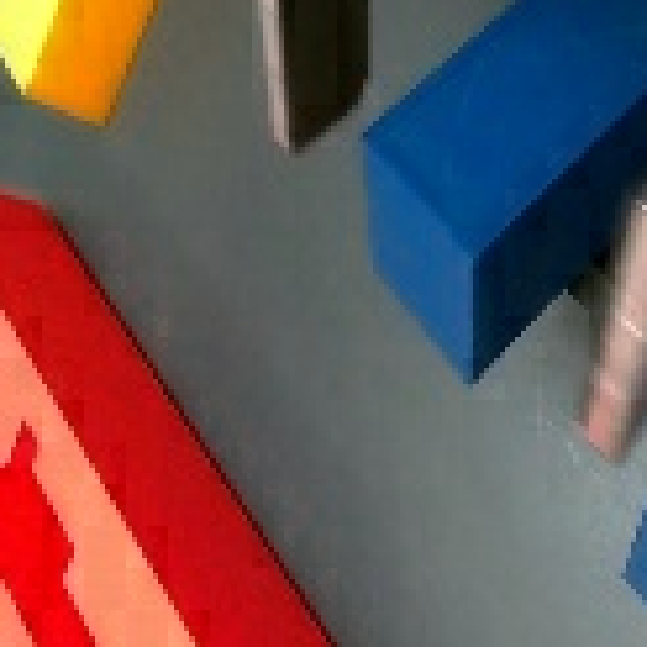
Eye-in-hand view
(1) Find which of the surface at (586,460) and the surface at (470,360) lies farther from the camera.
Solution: surface at (586,460)
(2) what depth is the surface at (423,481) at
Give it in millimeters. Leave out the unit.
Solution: 247
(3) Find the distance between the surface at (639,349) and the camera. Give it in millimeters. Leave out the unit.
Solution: 120
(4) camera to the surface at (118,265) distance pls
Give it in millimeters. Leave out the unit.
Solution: 338
